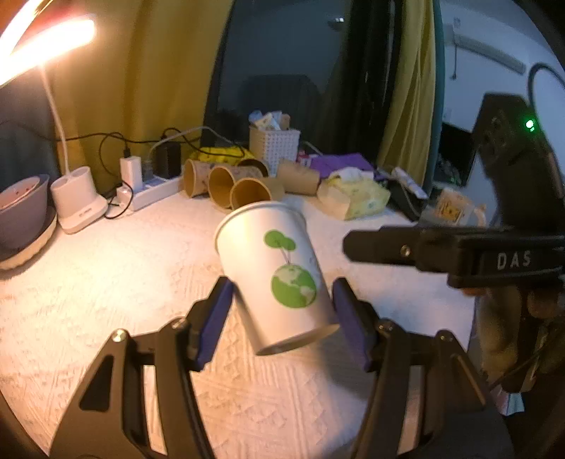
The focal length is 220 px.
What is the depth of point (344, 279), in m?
0.11
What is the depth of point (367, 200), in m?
0.37
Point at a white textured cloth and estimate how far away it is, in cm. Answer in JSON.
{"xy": [134, 273], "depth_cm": 20.4}
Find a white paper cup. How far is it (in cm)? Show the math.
Position in the image: (263, 246)
Endpoints: (236, 288), (317, 261)
Apparent size = √((317 − 236)² + (288 − 261)²) = 85 px
Real size ≈ 5.0 cm
Depth = focal length × real size / apparent size = 220 × 5.0 / 85 = 12.9 cm
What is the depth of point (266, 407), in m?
0.12
